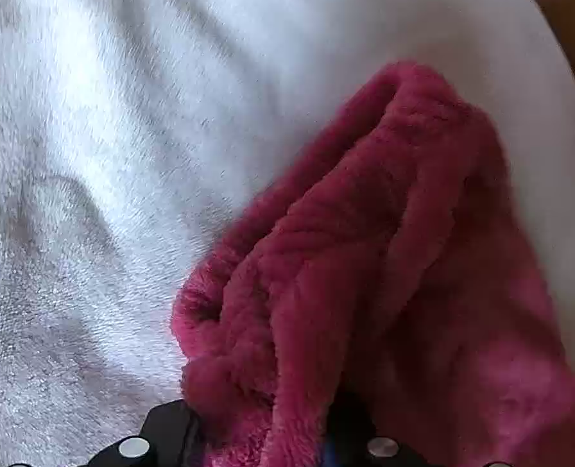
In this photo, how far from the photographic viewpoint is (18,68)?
0.406 ft

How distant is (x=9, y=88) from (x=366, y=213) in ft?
0.468

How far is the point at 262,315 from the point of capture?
0.100m

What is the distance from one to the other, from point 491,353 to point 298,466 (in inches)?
4.38

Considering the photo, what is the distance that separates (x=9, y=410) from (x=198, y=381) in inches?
3.10

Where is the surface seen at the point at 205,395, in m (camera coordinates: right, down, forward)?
(-0.020, 0.040, 0.091)

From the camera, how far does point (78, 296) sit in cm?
12.4

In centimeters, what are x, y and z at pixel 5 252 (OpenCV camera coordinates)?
(-9.9, 0.4, 11.5)

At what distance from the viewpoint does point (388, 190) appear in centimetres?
12.1

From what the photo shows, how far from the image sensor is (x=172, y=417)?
8.5 cm

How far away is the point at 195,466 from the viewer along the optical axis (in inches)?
3.01

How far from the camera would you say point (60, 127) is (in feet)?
0.424

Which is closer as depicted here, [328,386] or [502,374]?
[328,386]

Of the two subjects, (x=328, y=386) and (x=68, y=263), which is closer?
(x=328, y=386)

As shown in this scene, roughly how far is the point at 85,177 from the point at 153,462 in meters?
0.104

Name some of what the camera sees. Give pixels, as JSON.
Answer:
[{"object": "pants", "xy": [366, 285]}]

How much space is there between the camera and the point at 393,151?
124 mm
